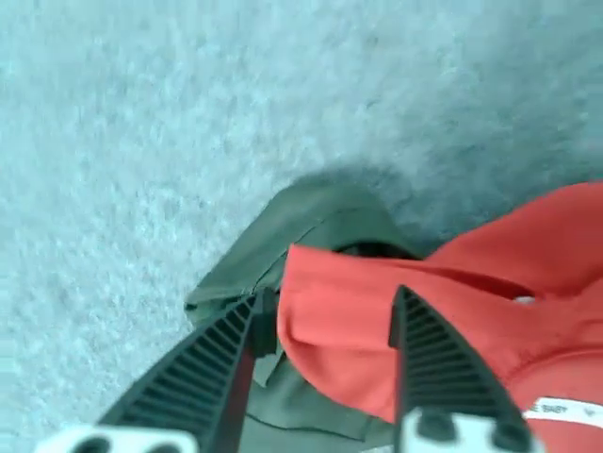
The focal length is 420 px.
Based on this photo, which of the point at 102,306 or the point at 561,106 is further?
the point at 102,306

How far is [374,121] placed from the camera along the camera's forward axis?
0.24 m

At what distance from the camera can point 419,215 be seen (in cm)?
23.5

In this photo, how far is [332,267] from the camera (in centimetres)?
17.8

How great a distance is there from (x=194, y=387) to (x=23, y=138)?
0.31 m

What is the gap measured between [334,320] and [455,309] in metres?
0.05

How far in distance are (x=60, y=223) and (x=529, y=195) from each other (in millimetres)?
303

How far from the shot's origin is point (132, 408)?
8.2cm

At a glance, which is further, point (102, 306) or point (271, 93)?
point (102, 306)

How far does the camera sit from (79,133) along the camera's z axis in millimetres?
303

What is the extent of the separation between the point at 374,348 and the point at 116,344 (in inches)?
7.74

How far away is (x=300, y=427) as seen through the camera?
0.20 meters

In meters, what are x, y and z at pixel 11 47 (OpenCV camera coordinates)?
(-0.219, -0.137, 0.322)

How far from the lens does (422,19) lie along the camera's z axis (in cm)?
23.6

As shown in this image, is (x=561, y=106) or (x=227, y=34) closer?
(x=561, y=106)

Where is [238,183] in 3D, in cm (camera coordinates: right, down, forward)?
(-3.9, -2.8, 26.8)

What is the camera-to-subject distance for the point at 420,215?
23.5 centimetres

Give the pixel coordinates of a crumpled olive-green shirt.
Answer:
(282,246)
